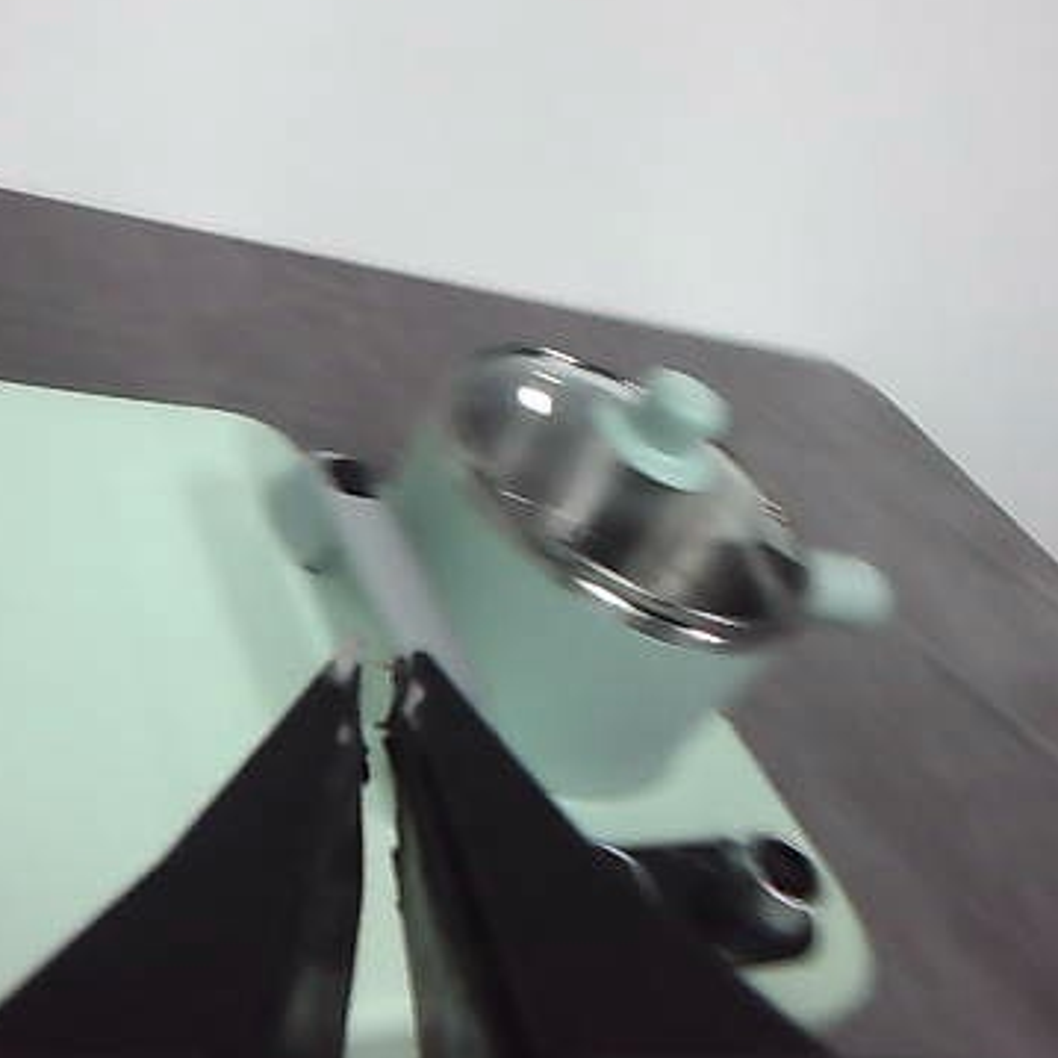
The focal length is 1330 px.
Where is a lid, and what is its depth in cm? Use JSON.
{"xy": [602, 467], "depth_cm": 48.6}
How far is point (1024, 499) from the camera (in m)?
1.522
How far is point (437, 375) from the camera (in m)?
0.831
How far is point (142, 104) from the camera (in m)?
0.793
